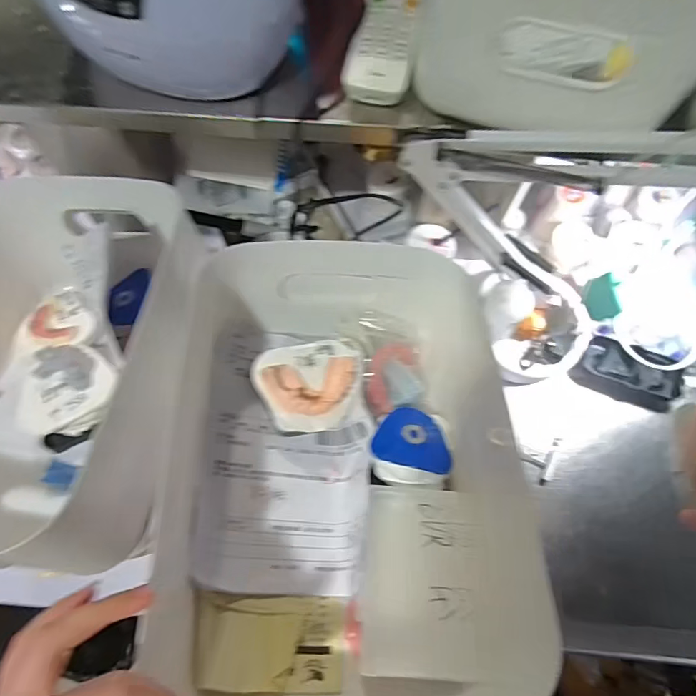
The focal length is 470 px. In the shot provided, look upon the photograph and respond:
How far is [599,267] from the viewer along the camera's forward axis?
0.576m

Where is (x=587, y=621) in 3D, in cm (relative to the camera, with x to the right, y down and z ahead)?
(25.1, 28.8, 46.7)

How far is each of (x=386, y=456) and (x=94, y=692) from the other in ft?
0.740

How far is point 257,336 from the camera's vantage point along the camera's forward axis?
40.5 cm

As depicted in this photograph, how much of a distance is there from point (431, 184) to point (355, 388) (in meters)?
0.182

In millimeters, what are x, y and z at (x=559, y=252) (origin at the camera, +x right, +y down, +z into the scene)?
(256, -113, 590)

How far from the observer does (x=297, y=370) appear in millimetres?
357

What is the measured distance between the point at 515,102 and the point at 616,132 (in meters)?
0.071

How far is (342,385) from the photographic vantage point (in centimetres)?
36.2

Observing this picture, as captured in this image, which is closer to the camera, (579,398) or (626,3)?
(626,3)

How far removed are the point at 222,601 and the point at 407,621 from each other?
124 mm

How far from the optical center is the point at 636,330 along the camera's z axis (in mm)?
581

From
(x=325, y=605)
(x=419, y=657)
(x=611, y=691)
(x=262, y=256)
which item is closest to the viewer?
(x=419, y=657)

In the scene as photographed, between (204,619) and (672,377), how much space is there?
0.555m

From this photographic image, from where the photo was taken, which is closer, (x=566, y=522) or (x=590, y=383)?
(x=566, y=522)

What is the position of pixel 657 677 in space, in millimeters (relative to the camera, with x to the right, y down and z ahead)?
(415, 444, 595)

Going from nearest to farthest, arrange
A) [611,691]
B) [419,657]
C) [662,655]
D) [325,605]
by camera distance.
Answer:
[419,657] → [325,605] → [662,655] → [611,691]

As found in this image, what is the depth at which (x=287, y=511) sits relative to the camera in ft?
1.119

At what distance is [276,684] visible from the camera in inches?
10.95

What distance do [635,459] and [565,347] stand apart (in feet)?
0.488

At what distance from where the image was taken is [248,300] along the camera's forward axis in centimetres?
37.6

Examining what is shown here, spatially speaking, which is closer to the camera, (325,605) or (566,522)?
(325,605)

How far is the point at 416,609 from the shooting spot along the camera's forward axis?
0.926 ft
